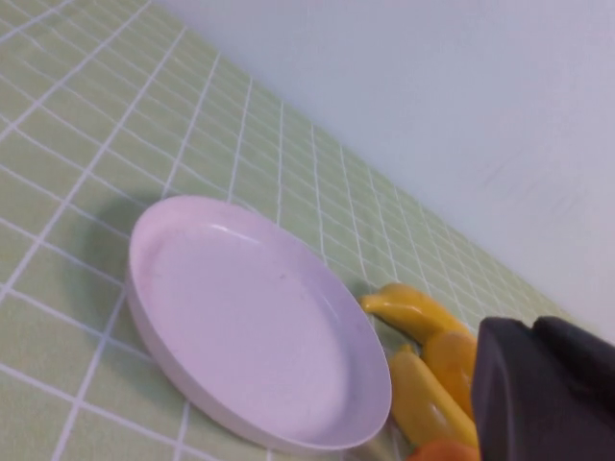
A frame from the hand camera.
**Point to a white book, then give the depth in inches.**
The camera can't see the white book from here.

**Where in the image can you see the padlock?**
I don't see a padlock.

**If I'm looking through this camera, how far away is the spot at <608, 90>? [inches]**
Estimated at 28.7 inches.

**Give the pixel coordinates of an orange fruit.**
<454, 360>

